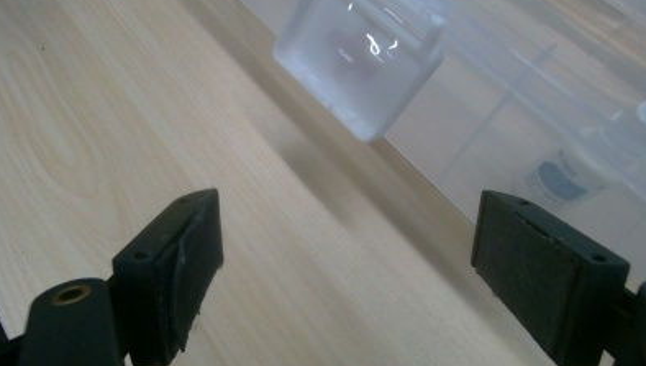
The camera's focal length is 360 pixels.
(1) Which is nearer in depth, the spot at (509, 46) or the bottle @ (569, 178)?
Solution: bottle @ (569, 178)
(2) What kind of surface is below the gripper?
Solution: Light wood-grain surface
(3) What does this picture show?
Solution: A black two-fingered gripper is over a light wooden surface beside a clear plastic container with something bottle-like inside.
(4) Please compute the straight-line distance between the latch @ (361, 58) and the spot at (404, 274). In cm, please.
Solution: 10.9
(5) Is the latch @ (361, 58) further away from the camera than the spot at (404, 274)? Write 1 for yes and 0 for no.
Solution: 0
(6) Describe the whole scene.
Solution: Two black gripper fingers reach in from the lower corners over a pale wooden surface. At the upper right is a clear plastic container with a latch-like flap on its side. Inside it, a whitish bottle with a blue mark on its label can be seen through the plastic.
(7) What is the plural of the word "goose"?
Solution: Geese
(8) Give me the direct distance from the spot at (97, 161) to the bottle @ (569, 178). In cm, please.
Solution: 24.9
